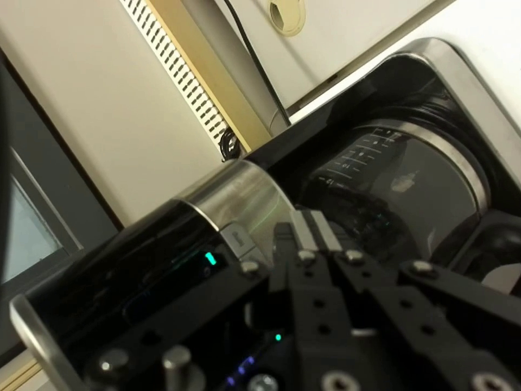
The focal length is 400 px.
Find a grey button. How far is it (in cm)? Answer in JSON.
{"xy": [234, 234], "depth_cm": 19.3}
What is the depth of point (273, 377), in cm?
8.3
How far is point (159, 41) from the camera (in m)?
0.633
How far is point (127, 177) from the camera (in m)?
0.575
